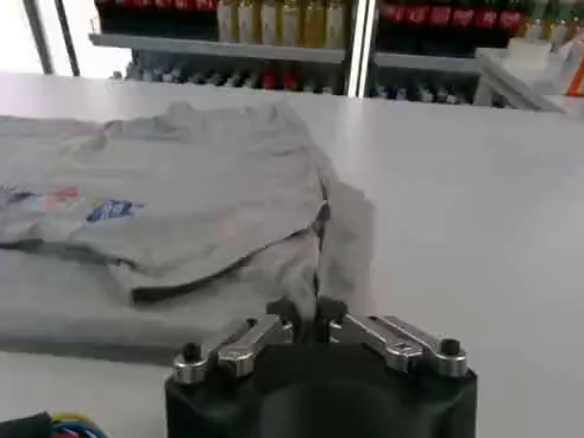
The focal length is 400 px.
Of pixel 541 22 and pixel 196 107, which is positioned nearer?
pixel 196 107

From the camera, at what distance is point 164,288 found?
255 millimetres

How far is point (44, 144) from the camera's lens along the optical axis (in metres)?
0.450

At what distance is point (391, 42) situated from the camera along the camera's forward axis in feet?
4.242

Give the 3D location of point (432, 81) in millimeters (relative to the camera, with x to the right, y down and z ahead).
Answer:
(531, -518, 1485)

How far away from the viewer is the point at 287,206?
1.136 feet

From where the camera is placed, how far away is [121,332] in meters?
0.233

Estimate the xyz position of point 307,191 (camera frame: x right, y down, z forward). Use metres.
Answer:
(0.015, -0.026, 0.372)

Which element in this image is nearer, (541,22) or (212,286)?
(212,286)

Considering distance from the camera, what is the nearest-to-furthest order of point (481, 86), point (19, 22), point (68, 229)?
point (68, 229)
point (481, 86)
point (19, 22)

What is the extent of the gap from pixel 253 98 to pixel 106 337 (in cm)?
47.5

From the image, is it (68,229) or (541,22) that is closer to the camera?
(68,229)

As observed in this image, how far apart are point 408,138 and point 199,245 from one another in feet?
1.104

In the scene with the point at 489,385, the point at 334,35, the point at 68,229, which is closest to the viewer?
the point at 489,385

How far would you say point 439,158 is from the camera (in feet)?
1.526

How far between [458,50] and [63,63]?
1.948 meters

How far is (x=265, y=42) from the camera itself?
4.326 feet

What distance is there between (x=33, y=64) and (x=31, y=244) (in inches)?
91.95

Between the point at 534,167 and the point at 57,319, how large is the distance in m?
0.497

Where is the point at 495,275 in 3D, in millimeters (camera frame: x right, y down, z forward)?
(155, 43, 295)

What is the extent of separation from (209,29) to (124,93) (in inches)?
33.61

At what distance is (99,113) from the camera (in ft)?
1.782

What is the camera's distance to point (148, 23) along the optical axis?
136.0 cm
